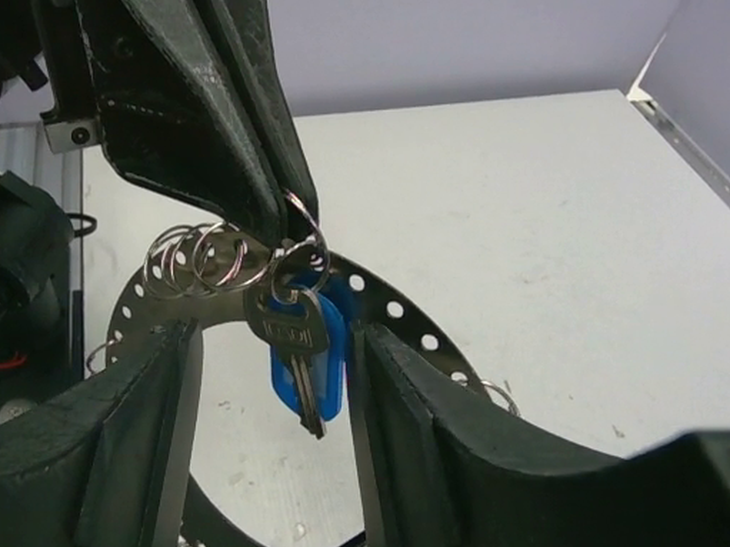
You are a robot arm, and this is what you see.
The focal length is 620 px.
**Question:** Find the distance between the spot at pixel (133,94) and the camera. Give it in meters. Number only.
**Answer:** 0.174

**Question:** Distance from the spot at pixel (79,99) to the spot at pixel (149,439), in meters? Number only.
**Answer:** 0.131

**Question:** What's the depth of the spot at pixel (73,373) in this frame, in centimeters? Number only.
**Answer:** 47.7

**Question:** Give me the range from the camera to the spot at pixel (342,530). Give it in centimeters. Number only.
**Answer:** 44.4

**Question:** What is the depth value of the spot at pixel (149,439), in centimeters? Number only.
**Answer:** 9.7

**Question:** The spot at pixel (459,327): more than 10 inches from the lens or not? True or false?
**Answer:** true

